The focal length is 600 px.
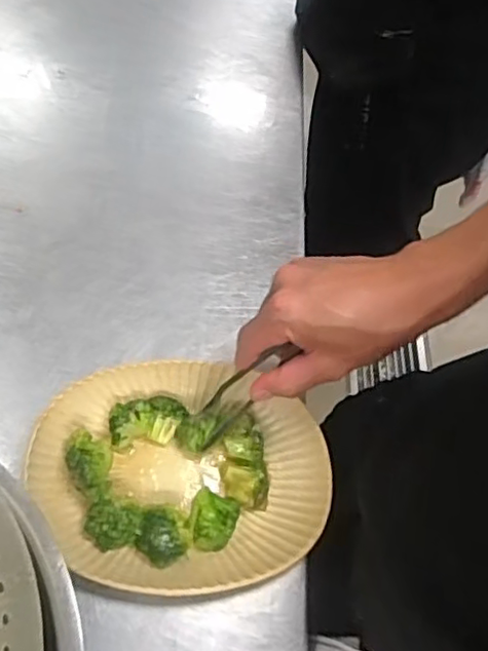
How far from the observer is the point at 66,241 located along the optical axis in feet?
1.950

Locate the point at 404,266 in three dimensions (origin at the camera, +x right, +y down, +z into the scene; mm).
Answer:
(104, -43, 415)

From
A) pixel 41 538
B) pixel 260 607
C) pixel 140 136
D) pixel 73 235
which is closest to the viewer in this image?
pixel 41 538

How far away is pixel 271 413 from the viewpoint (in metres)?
0.527

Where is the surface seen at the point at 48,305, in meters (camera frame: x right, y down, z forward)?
(-0.189, -0.021, 0.563)

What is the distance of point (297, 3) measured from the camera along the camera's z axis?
0.770 meters

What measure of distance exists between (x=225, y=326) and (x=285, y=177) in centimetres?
20.1

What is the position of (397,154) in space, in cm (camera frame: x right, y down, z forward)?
(22.4, -25.7, 88.6)

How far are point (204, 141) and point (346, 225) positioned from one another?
0.386 m

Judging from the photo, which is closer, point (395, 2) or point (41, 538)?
point (41, 538)

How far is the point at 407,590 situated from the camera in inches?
13.55

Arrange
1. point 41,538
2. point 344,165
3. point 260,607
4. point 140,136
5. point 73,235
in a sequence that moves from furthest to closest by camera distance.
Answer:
point 344,165 > point 140,136 > point 73,235 > point 260,607 > point 41,538

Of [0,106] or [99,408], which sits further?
[0,106]

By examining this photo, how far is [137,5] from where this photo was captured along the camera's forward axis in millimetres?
764

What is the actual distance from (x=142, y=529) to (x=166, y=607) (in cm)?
5.9

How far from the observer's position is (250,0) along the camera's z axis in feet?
2.633

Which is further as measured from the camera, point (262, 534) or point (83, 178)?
point (83, 178)

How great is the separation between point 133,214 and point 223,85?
0.761 ft

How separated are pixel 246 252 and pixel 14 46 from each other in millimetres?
414

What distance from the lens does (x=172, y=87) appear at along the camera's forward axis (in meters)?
0.708

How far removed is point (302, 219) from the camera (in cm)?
64.5

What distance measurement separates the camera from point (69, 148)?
63.8 centimetres

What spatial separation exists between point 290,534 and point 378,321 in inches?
7.19
